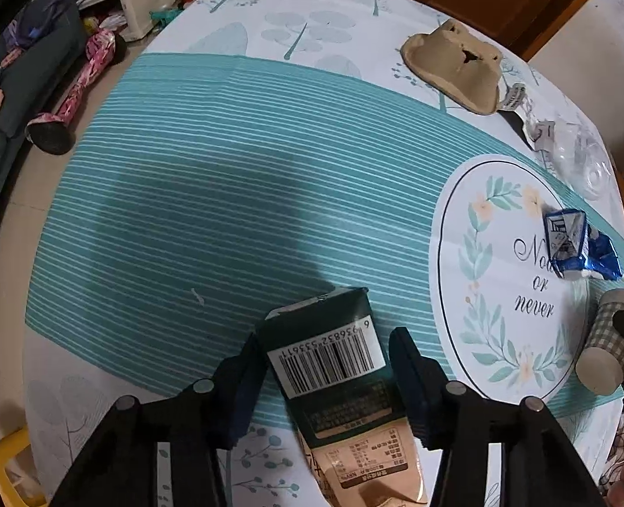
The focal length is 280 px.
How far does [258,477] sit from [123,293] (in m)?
0.12

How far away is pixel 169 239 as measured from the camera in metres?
0.13

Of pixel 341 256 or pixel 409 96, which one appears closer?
pixel 341 256

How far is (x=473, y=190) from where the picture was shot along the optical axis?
163mm

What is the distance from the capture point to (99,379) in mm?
109

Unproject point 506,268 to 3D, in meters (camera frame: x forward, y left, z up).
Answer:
(0.154, -0.130, -0.009)

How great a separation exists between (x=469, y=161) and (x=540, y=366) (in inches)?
6.38

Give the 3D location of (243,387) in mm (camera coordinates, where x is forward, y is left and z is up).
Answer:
(80, 23, -43)

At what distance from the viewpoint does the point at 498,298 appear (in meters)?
0.15

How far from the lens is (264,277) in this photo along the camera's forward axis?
13.4 cm

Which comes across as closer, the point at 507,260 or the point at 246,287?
the point at 246,287

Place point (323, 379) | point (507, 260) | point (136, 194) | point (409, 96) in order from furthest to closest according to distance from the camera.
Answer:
1. point (409, 96)
2. point (507, 260)
3. point (136, 194)
4. point (323, 379)

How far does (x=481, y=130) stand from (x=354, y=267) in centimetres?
16.4

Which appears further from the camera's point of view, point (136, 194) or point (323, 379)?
point (136, 194)

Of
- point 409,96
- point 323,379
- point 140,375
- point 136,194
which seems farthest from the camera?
point 409,96

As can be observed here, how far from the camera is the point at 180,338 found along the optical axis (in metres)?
0.12

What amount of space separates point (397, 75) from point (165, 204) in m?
0.19

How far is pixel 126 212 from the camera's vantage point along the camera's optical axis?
0.432 feet

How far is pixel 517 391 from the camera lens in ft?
0.44

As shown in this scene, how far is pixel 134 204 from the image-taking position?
13.3 cm

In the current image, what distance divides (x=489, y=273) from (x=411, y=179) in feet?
0.26

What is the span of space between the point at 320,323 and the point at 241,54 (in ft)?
0.66

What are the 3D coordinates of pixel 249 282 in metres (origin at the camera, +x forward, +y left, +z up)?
(0.132, 0.030, -0.014)
